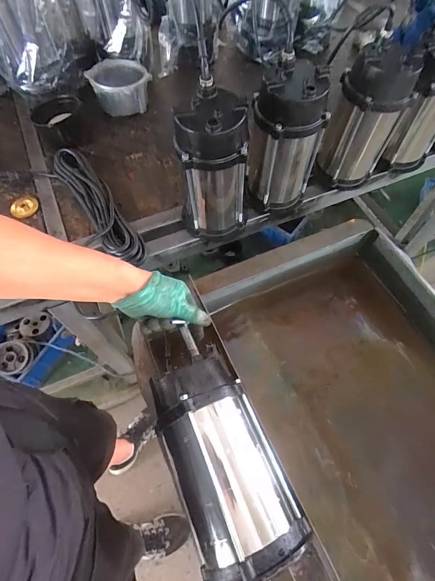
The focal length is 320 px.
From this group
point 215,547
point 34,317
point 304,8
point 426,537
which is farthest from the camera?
point 34,317

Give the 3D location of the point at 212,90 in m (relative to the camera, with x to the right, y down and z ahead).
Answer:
(-0.009, -0.323, 0.523)

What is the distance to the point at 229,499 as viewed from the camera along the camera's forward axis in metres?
0.377

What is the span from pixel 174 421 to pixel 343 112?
28.17 inches

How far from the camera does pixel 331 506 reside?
0.531 metres

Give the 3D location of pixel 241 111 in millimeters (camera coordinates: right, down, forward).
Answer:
(37, -274, 495)

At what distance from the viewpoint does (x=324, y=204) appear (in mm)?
810

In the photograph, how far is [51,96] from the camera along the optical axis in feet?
2.805

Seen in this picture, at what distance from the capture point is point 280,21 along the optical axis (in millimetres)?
925

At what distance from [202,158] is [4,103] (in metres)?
0.803

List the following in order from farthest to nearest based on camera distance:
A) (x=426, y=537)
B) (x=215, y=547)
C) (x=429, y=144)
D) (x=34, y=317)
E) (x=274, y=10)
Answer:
(x=34, y=317), (x=274, y=10), (x=429, y=144), (x=426, y=537), (x=215, y=547)

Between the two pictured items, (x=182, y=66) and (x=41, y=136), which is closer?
(x=41, y=136)

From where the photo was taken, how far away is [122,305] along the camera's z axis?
18.10 inches

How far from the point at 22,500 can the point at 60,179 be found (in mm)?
677

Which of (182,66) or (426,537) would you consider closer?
(426,537)

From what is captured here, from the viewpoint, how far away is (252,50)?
1071 millimetres

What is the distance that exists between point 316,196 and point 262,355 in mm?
397

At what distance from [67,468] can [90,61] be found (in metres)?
1.062

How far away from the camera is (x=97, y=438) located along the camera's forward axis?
0.668 meters

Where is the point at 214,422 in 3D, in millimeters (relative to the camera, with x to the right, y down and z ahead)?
(-4, 171, 419)

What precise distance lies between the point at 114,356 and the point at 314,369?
0.597 metres

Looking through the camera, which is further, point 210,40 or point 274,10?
point 210,40

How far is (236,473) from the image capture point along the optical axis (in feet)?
1.302
